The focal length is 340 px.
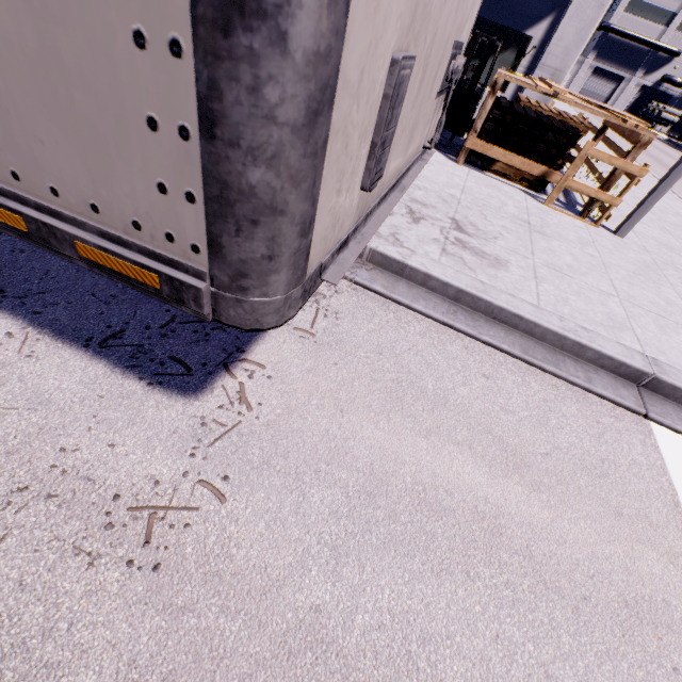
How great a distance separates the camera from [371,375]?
2.87 metres

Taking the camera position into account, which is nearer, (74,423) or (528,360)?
(74,423)

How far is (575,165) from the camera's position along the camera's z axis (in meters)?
6.32

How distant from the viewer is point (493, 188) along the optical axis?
6762 millimetres

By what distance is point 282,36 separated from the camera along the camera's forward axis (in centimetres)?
51

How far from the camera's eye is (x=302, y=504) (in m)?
2.03

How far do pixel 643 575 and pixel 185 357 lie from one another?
3.50 metres

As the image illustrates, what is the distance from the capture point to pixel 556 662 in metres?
1.83

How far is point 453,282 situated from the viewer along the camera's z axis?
3.74 metres

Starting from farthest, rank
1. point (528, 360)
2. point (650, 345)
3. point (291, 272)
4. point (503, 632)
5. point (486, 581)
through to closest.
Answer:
point (650, 345)
point (528, 360)
point (486, 581)
point (503, 632)
point (291, 272)

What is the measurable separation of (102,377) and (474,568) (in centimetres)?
262

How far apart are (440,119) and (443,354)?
196 cm

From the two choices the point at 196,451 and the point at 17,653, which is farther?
the point at 196,451

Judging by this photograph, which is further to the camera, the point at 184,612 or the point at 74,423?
the point at 74,423

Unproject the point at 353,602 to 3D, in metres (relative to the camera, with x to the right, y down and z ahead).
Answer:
(0.06, 1.35, 1.76)

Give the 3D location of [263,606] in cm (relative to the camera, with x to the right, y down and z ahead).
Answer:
(-38, 129, 166)

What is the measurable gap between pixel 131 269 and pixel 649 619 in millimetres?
3334

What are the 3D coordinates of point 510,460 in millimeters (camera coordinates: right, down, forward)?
(1322, 932, 2652)

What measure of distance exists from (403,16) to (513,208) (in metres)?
6.32

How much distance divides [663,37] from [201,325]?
274ft

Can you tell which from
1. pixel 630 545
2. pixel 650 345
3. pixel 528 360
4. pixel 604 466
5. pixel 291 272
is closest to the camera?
pixel 291 272

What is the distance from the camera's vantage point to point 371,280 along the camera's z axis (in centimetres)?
371

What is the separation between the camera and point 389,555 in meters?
1.96
